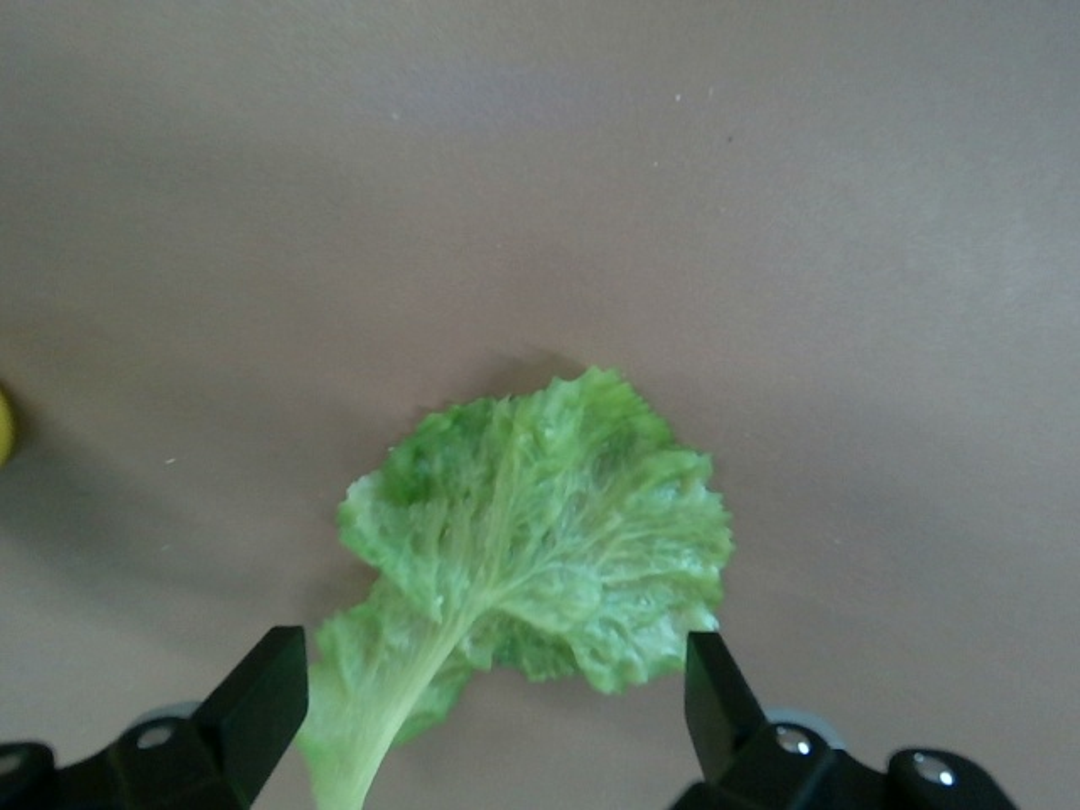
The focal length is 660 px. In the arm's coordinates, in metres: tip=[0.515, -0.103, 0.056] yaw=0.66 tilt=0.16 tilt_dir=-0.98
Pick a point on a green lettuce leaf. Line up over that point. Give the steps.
Green lettuce leaf: pixel (545, 535)
Spot straight below the gripper: (509, 568)
Gap right in the image ≈ 0.011 m
Gap up in the image ≈ 0.011 m
Image right, in the arm's axes = (cos(yaw), sin(yaw)) = (cos(0.66), sin(0.66)) = (0.790, 0.613)
Image up, in the arm's axes = (-sin(yaw), cos(yaw)) = (-0.613, 0.790)
Move = gap right × image right + gap up × image up = 0.011 × (0.790, 0.613) + 0.011 × (-0.613, 0.790) = (0.002, 0.015) m
Goal = tip + move = (0.515, -0.103) + (0.002, 0.015) = (0.517, -0.088) m
Length of the move = √(0.002² + 0.015²) = 0.015 m
Lined up already (within 0.02 m)? 0.015 < 0.02, so yes
